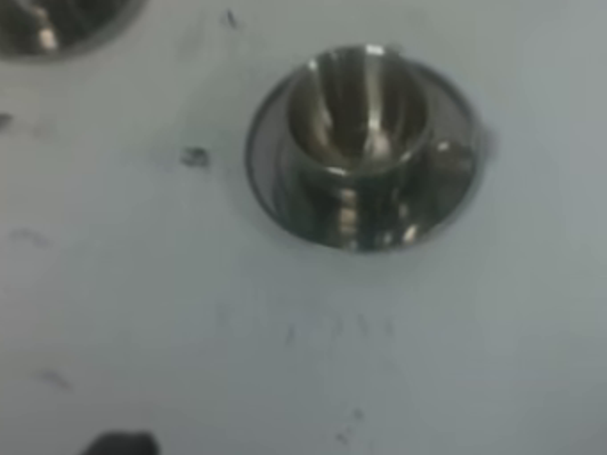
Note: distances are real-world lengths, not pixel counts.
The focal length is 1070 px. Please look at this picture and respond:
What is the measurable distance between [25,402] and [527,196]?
0.209 metres

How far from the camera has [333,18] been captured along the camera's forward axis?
0.477m

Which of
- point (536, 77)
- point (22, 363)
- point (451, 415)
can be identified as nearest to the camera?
point (451, 415)

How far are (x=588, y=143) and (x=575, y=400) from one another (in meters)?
0.110

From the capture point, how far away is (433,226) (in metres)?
0.417

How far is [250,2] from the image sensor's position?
0.486 metres

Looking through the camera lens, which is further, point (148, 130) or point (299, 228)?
point (148, 130)

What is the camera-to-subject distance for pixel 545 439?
0.379m

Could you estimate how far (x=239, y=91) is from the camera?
1.520 feet

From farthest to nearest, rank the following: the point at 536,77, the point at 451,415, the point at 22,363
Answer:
the point at 536,77 > the point at 22,363 > the point at 451,415

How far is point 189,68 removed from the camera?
1.548ft

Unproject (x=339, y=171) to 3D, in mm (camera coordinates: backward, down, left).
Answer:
(-393, -21, -13)

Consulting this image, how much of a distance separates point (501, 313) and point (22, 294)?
0.187 metres

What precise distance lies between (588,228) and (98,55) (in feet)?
0.740

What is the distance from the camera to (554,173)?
16.89 inches

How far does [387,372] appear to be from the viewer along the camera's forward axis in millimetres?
397

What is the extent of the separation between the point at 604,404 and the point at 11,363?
22.1 centimetres

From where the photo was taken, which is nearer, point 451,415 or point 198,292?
point 451,415

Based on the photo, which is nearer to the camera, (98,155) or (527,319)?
(527,319)

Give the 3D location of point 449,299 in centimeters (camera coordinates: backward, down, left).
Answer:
(-40.8, 2.8, -5.6)

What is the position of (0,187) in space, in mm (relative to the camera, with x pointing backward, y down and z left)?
(-453, -17, 126)

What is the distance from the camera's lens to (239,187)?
17.36 inches

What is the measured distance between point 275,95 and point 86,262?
10.3cm
